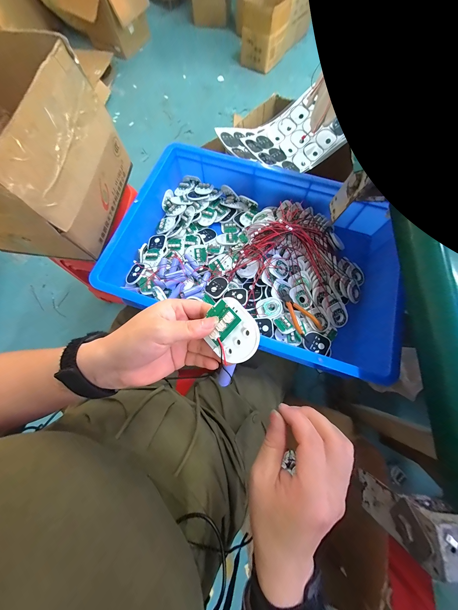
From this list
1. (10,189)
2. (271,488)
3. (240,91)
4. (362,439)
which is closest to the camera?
(271,488)

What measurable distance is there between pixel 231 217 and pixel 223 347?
0.464 metres

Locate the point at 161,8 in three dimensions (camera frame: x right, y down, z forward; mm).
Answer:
(-517, -2278, 1554)

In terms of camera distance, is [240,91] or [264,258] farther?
[240,91]

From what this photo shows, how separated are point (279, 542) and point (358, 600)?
0.734 meters

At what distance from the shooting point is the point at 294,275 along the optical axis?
480 mm

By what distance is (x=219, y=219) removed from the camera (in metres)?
0.561

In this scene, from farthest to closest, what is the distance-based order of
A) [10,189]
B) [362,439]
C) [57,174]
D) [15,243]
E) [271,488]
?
[362,439], [15,243], [57,174], [10,189], [271,488]

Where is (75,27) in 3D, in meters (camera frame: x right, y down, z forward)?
(-1.055, -1.902, 1.388)

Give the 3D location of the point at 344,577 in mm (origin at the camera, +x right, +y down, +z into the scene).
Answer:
(324, 765, 567)

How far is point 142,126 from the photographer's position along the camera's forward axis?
54.63 inches

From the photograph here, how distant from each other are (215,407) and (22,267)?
139.4 cm

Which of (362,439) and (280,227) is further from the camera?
(362,439)

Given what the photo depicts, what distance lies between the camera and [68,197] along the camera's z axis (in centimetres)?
40.3

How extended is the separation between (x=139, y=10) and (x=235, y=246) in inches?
81.78

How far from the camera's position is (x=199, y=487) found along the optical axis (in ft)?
0.855

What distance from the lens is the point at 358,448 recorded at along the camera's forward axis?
60.7cm

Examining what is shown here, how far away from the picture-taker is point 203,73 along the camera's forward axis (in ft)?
4.851

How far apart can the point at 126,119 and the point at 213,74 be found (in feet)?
2.331

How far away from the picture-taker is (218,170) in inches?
20.81

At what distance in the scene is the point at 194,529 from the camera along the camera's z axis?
0.796ft

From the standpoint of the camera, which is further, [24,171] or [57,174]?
[57,174]

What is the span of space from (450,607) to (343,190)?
49.9 centimetres
